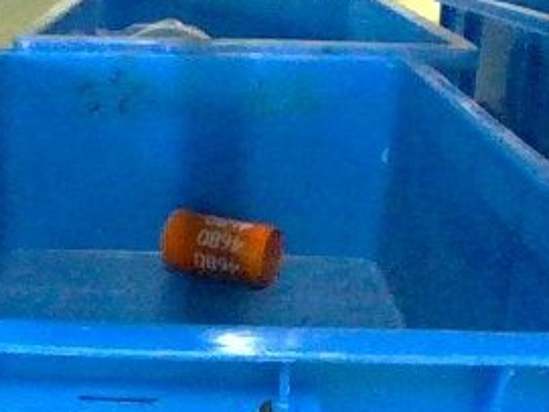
Q: Whats the length of the orange cap
1) 0.087 m
2) 0.168 m
A: 1)
Q: The orange cap — how wide is it in reality?
1) 0.026 m
2) 0.040 m
3) 0.016 m
A: 2)
Q: How far from the camera would you say the orange cap is?
1) 0.211 m
2) 0.347 m
3) 0.129 m
4) 0.570 m
A: 4)
